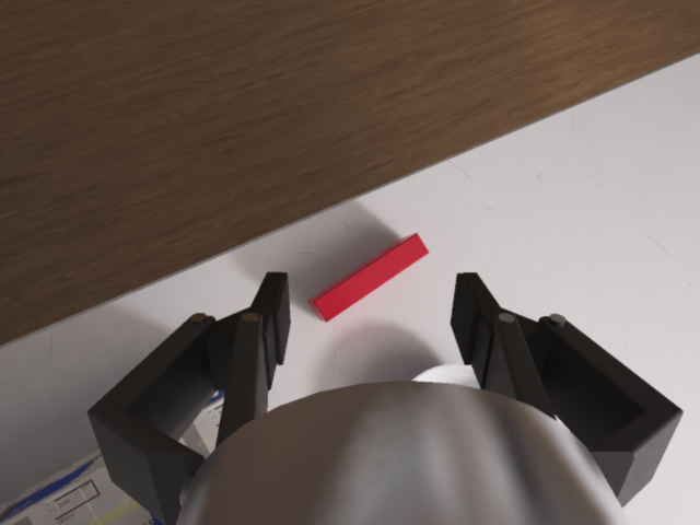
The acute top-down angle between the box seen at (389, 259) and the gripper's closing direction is 33 degrees.
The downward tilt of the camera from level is 77 degrees.
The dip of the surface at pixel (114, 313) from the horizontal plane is 0 degrees.
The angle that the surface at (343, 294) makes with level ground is 0 degrees.
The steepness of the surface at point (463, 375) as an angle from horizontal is 58 degrees.
